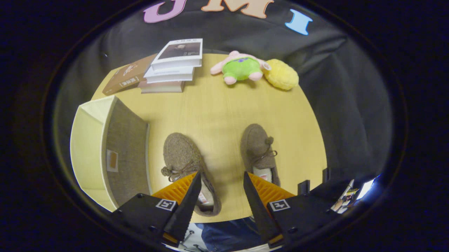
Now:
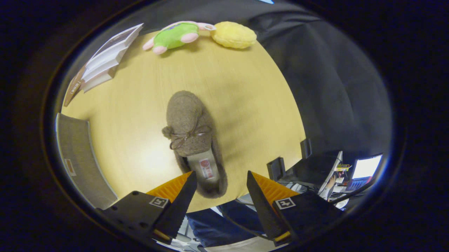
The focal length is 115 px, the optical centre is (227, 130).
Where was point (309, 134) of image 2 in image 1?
[329, 163]
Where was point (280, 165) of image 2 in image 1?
[306, 186]
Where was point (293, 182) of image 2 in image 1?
hidden
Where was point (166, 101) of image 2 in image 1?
[235, 127]
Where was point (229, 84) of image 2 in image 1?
[279, 121]
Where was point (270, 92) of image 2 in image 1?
[305, 129]
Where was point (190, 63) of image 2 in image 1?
[251, 99]
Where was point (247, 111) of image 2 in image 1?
[290, 143]
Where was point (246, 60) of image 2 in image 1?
[289, 100]
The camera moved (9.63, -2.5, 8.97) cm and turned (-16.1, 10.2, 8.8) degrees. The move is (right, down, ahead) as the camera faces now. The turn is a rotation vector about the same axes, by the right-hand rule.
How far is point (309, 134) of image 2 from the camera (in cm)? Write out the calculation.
In image 1: (329, 163)
Lens distortion: too large to triangulate
Depth ≈ 78.2 cm
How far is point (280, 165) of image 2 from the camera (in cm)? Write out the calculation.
In image 1: (306, 186)
Lens distortion: too large to triangulate
Depth ≈ 29.5 cm
